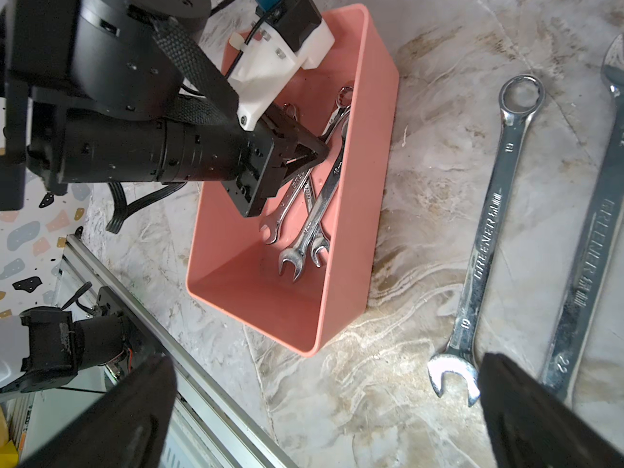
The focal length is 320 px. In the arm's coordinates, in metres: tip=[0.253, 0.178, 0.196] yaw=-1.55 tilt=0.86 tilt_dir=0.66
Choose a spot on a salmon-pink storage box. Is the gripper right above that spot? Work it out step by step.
Salmon-pink storage box: pixel (362, 63)
Spot straight below the gripper: (467, 302)
Error right in the picture ≈ -0.039 m
Error up in the picture ≈ 0.151 m
Picture right, in the arm's axes = (cos(yaw), sin(yaw)) = (cos(-1.55), sin(-1.55)) = (0.021, -1.000)
Picture up, in the arm's axes = (-sin(yaw), cos(yaw)) = (1.000, 0.021)
Move = error right · picture right + error up · picture up = -0.039 · (0.021, -1.000) + 0.151 · (1.000, 0.021) = (0.150, 0.042) m
New position = tip + move = (0.253, 0.178) + (0.150, 0.042) = (0.403, 0.220) m
Distance to move = √(0.150² + 0.042²) = 0.156 m
Lined up (within 0.02 m)? 0.156 ≥ 0.02, so no
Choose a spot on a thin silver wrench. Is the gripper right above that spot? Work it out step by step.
Thin silver wrench: pixel (273, 221)
Spot straight below the gripper: (467, 302)
Error right in the picture ≈ -0.196 m
Error up in the picture ≈ 0.065 m
Picture right, in the arm's axes = (cos(yaw), sin(yaw)) = (cos(-1.55), sin(-1.55)) = (0.021, -1.000)
Picture up, in the arm's axes = (-sin(yaw), cos(yaw)) = (1.000, 0.021)
Move = error right · picture right + error up · picture up = -0.196 · (0.021, -1.000) + 0.065 · (1.000, 0.021) = (0.061, 0.197) m
New position = tip + move = (0.253, 0.178) + (0.061, 0.197) = (0.314, 0.375) m
Distance to move = √(0.061² + 0.197²) = 0.206 m
Lined up (within 0.02 m)? 0.206 ≥ 0.02, so no
